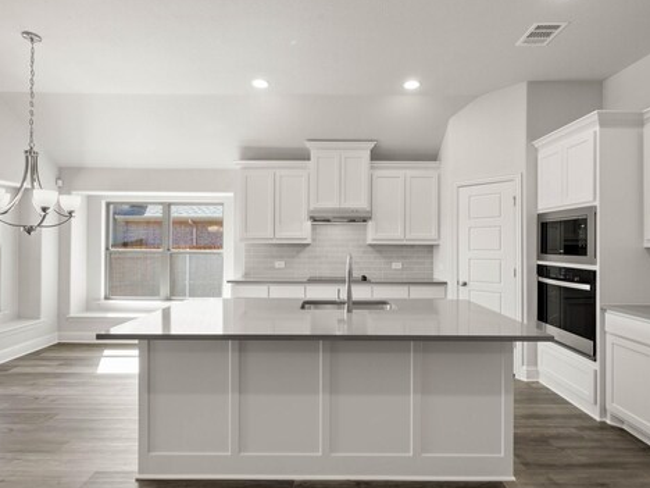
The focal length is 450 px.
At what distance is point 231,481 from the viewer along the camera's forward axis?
254cm

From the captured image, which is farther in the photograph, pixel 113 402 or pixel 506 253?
pixel 506 253

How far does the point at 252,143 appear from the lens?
576 centimetres

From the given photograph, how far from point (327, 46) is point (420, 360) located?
2487mm

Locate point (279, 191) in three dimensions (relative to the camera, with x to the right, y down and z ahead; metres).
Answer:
(-0.56, -0.67, 5.72)

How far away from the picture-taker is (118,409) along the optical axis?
3.65 m

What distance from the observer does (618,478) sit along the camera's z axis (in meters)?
2.55

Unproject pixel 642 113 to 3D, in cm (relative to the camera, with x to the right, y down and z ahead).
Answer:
(228, -94, 321)

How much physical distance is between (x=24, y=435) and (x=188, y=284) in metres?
3.52

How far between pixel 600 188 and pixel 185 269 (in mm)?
5291

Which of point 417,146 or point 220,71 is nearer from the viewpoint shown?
point 220,71

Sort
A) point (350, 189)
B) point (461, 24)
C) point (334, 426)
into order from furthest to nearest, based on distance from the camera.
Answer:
1. point (350, 189)
2. point (461, 24)
3. point (334, 426)

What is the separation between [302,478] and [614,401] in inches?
90.2

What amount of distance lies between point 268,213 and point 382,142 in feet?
5.54

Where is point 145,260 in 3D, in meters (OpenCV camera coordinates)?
(-2.61, 0.24, 6.65)

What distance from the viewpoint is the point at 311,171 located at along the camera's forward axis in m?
5.59

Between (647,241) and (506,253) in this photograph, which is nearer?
(647,241)

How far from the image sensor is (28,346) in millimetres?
5507

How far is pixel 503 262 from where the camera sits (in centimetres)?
454

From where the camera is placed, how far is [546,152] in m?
4.05

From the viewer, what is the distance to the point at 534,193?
4321 millimetres

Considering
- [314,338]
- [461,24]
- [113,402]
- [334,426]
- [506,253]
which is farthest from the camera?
[506,253]

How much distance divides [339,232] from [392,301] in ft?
9.01
